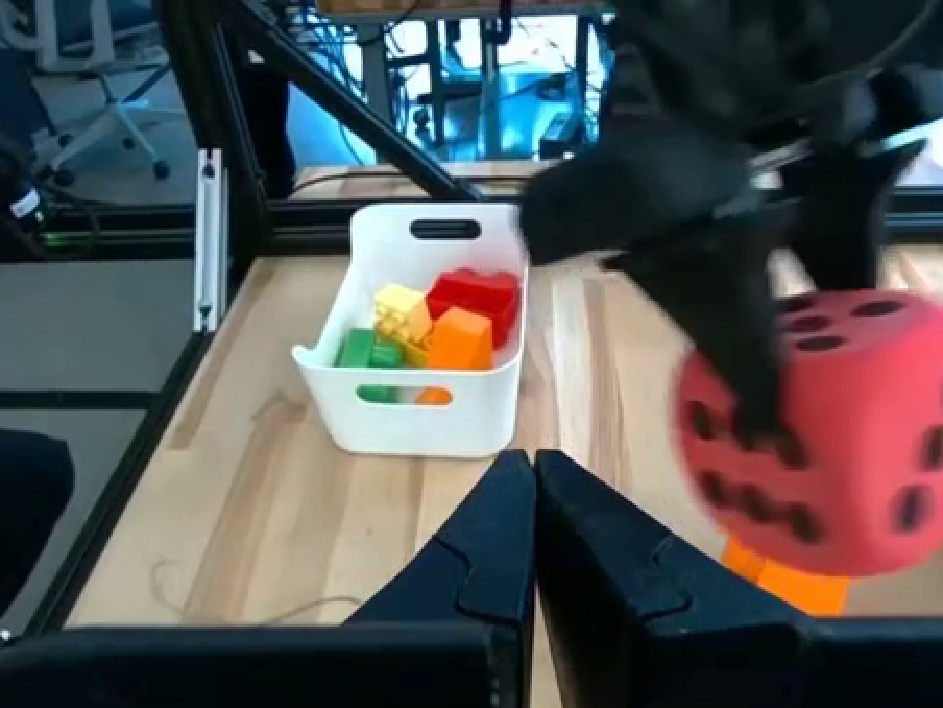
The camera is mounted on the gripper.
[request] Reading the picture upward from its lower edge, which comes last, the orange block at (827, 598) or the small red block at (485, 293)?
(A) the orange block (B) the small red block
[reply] B
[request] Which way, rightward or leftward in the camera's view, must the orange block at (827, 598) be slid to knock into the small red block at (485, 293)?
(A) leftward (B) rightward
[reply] A
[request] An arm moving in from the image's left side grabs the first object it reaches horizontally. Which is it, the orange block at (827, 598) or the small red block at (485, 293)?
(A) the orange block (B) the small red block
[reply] B
